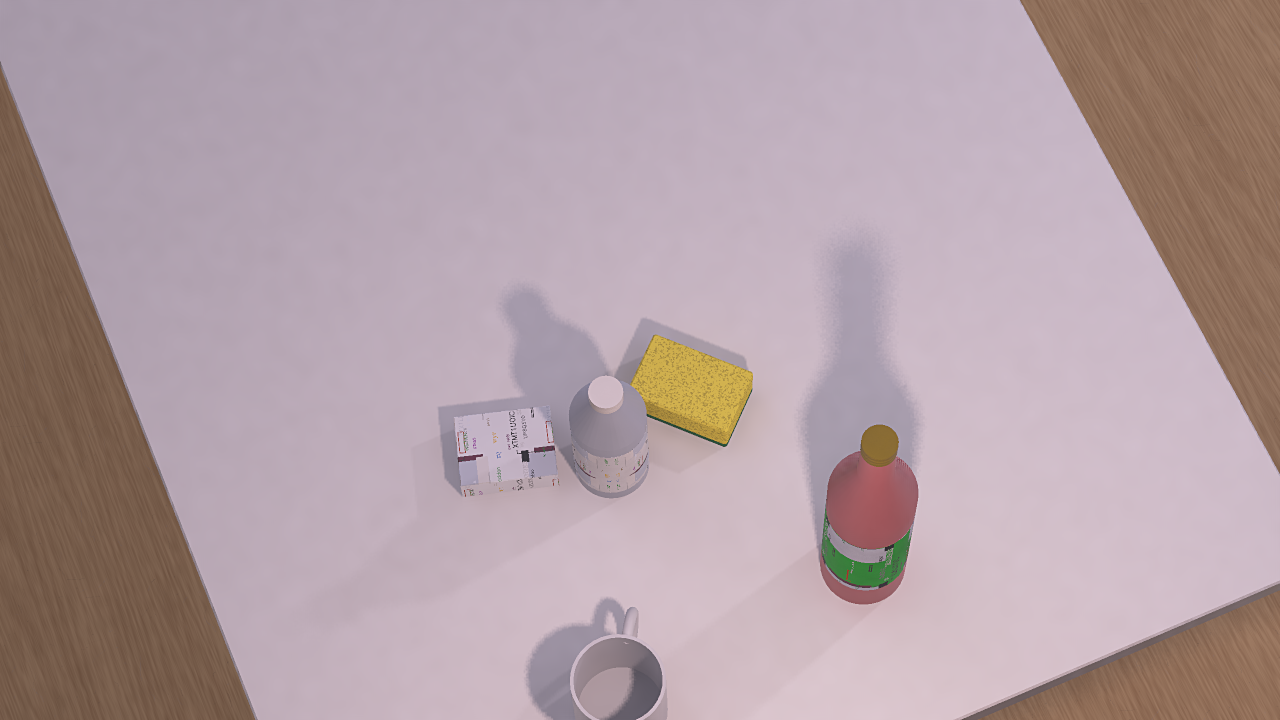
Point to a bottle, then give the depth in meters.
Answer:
[609,437], 2.579 meters

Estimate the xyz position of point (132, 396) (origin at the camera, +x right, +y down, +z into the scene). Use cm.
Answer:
(-46.5, 3.3, 274.7)

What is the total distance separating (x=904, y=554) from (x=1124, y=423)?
27.4 cm

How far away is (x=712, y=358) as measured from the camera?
270.6 centimetres

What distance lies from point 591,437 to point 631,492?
13.1 cm

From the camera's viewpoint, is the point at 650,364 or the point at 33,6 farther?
the point at 33,6

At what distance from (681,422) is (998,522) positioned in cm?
29.8

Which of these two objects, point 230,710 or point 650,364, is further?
point 230,710

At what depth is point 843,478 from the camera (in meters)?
2.471

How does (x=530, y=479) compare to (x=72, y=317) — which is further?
(x=72, y=317)

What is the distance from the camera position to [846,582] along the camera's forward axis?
8.563 ft

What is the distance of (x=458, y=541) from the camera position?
8.809 ft

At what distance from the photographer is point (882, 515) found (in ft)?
8.093

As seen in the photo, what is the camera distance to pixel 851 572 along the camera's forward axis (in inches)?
101.59

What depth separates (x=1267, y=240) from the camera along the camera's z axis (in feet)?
11.704

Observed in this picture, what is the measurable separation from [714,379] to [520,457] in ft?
0.617

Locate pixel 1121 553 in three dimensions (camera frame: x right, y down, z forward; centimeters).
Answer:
(42.8, 17.2, 266.7)

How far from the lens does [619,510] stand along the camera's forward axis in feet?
8.835
